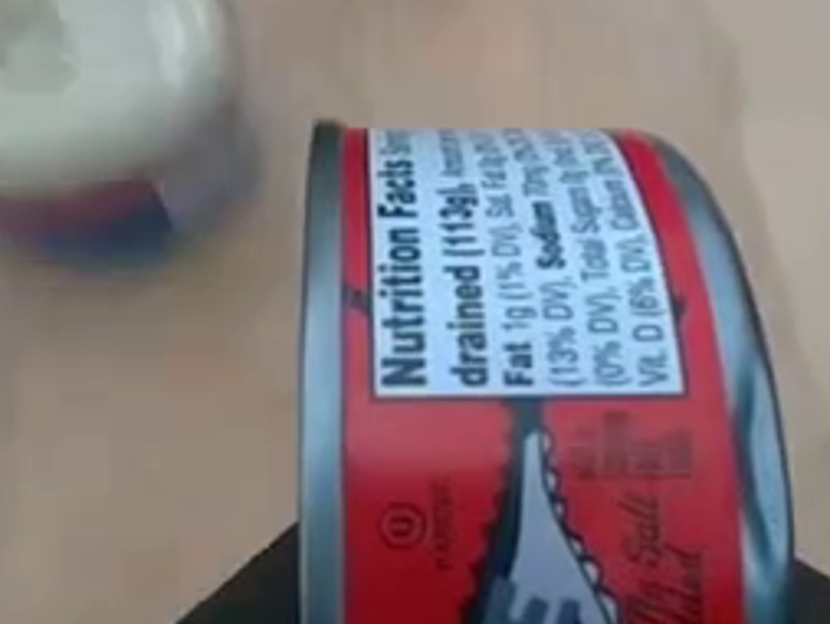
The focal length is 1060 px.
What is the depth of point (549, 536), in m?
0.071
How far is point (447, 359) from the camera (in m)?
0.076
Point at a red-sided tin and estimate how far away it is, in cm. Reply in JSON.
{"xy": [546, 497], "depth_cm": 7.2}
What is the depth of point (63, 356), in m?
0.253
